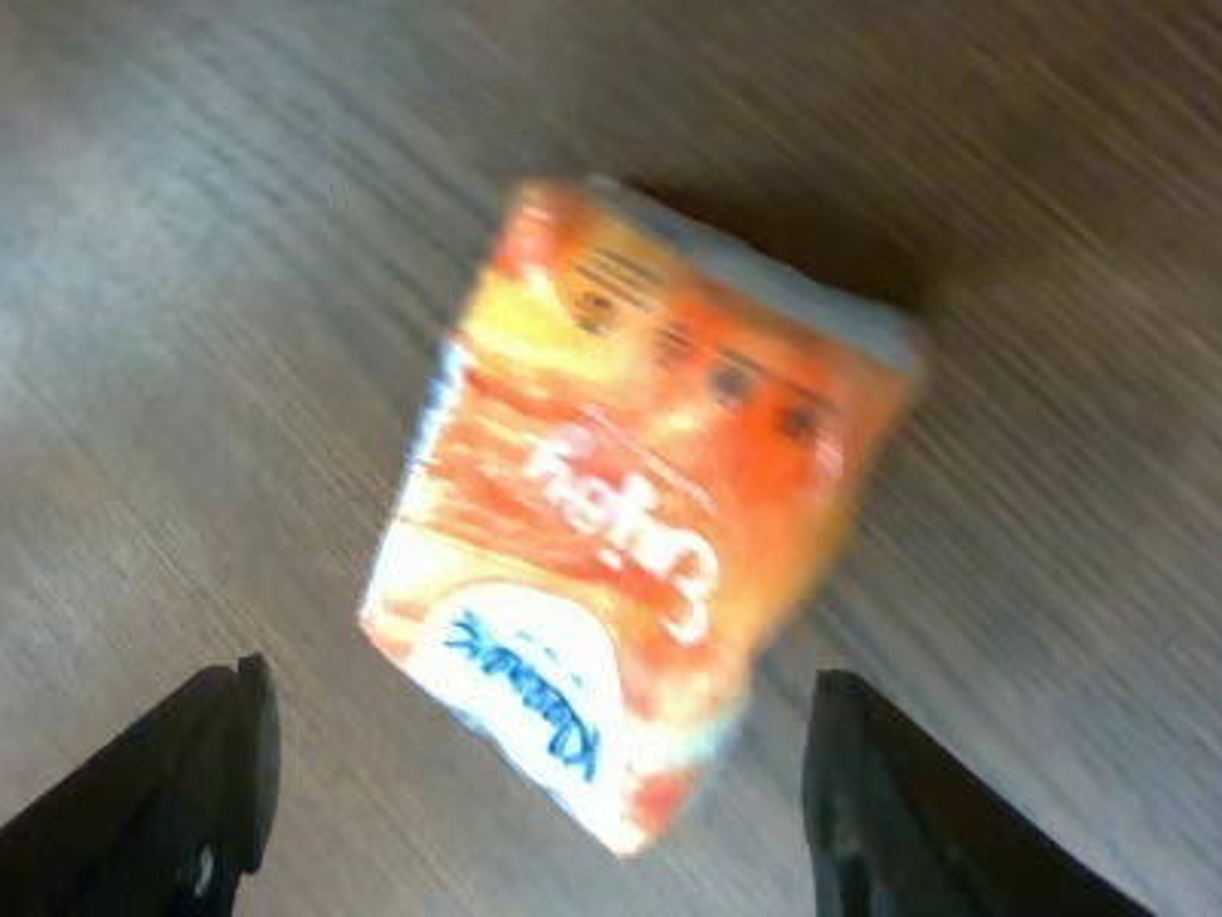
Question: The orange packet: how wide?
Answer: 5 cm

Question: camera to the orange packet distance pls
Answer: 11 cm

